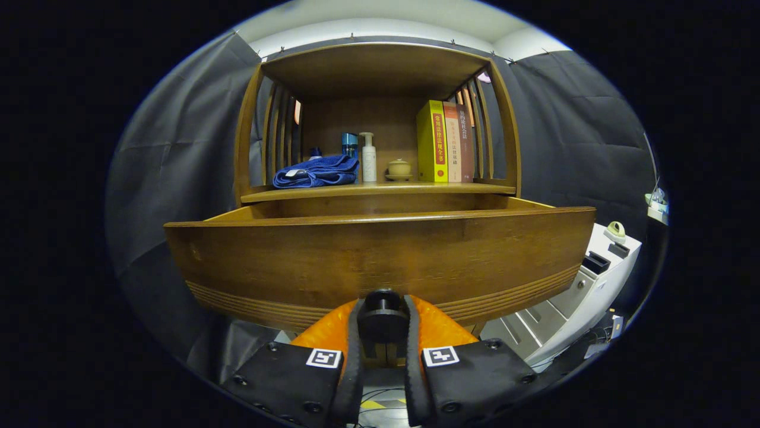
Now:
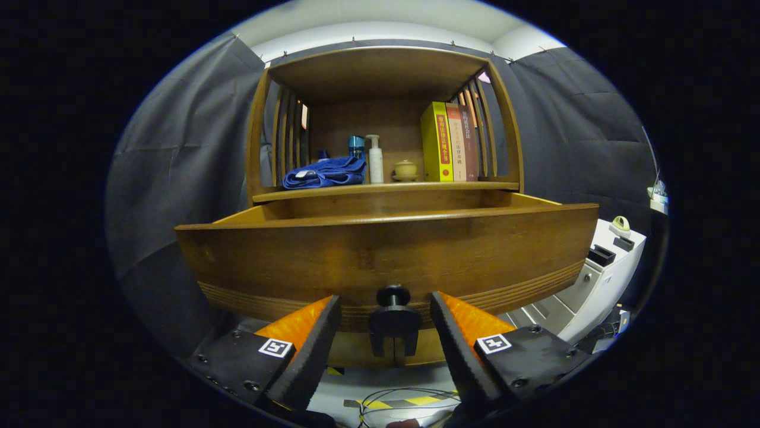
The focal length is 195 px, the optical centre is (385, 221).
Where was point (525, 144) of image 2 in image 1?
[521, 145]
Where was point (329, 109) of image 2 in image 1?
[323, 105]
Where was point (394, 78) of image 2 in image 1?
[391, 75]
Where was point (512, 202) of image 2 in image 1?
[508, 205]
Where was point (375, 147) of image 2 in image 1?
[369, 145]
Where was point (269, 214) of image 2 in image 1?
[258, 214]
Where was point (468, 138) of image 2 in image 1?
[464, 138]
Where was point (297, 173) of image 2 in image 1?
[287, 172]
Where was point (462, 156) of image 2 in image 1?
[457, 156]
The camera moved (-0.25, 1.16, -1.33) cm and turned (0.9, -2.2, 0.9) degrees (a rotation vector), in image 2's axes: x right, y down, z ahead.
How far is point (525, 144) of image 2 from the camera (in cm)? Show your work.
In image 1: (521, 145)
Lens distortion: too large to triangulate
Depth ≈ 102.5 cm
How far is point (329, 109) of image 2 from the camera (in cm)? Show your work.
In image 1: (323, 105)
Lens distortion: too large to triangulate
Depth ≈ 63.2 cm
